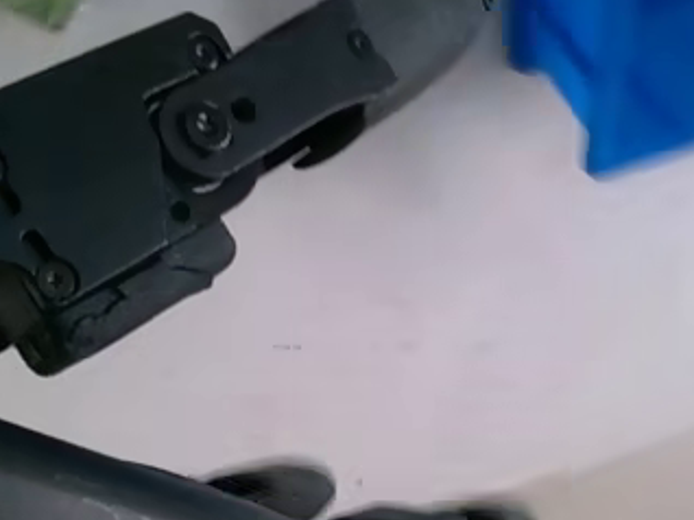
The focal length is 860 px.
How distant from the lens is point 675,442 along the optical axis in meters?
0.487

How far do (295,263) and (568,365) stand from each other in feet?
0.532

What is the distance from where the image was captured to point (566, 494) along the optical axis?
48.1 cm

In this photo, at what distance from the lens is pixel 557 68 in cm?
29.6

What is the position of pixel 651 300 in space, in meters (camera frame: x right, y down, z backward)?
(0.146, 0.020, -0.417)

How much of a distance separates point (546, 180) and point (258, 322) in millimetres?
134

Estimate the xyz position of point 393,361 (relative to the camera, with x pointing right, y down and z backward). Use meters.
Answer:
(0.022, 0.048, -0.402)

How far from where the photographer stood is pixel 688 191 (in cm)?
37.8

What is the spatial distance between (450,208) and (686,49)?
4.12 inches

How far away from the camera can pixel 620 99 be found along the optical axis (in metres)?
0.270

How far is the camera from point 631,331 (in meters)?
0.427

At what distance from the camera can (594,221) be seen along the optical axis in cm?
37.7

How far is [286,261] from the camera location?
352mm

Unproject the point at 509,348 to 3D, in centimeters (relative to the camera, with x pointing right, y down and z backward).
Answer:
(7.8, 4.3, -41.4)

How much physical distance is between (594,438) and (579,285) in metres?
0.120

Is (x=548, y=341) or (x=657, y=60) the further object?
(x=548, y=341)

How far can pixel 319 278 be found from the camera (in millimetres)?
361

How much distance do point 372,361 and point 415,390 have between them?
0.109ft

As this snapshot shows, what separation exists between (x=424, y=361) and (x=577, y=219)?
95 mm
